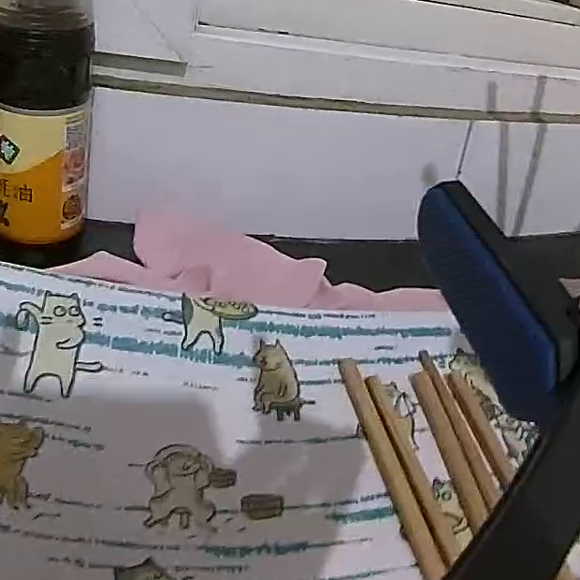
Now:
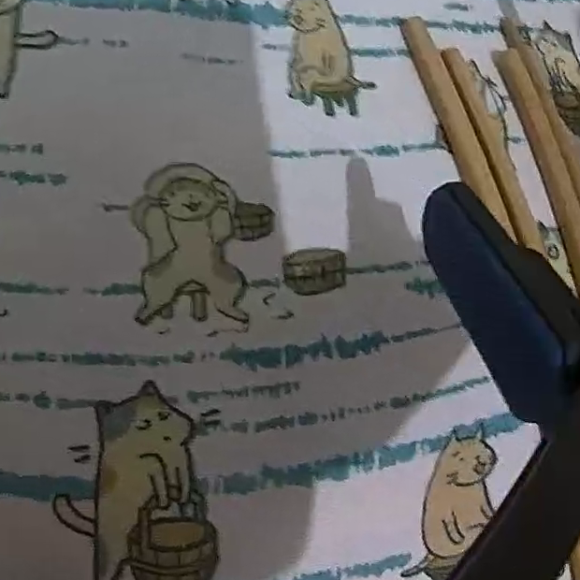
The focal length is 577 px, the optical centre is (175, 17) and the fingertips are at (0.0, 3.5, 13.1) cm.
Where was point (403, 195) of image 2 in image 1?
[327, 465]
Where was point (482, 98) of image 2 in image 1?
[396, 406]
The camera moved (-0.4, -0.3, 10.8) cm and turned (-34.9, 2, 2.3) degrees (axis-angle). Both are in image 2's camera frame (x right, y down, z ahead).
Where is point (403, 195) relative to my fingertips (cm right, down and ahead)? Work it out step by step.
Match in image 1: (327, 465)
Lens distortion: too large to triangulate
Estimated depth ≈ 15.0 cm
Right of the camera ≈ 6.5 cm
Down from the camera ≈ 5.1 cm
Offset = (right, down, depth) − fingertips = (6.5, 5.1, 15.0) − (0.0, 3.5, 13.1) = (6.5, 1.6, 1.9) cm
Would closing now pinch that exact spot? no
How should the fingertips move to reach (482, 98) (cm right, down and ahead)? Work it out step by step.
Match in image 1: (396, 406)
Lens distortion: too large to triangulate
Estimated depth ≈ 17.5 cm
Right of the camera ≈ 10.4 cm
Down from the camera ≈ 2.7 cm
Offset = (right, down, depth) − fingertips = (10.4, 2.7, 17.5) − (0.0, 3.5, 13.1) = (10.4, -0.8, 4.4) cm
Would closing now pinch that exact spot? no
